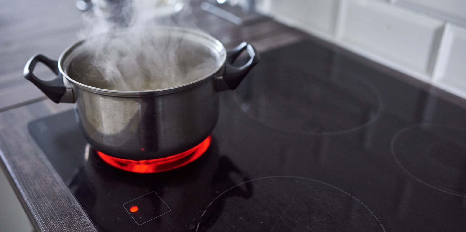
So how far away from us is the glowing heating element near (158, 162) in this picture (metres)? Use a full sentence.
The glowing heating element near (158, 162) sits 0.731 m from the camera.
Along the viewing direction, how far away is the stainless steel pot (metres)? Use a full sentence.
The camera sees the stainless steel pot at a depth of 0.645 m.
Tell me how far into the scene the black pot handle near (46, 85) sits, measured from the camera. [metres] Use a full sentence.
The black pot handle near (46, 85) lies at roughly 0.673 m from the camera.
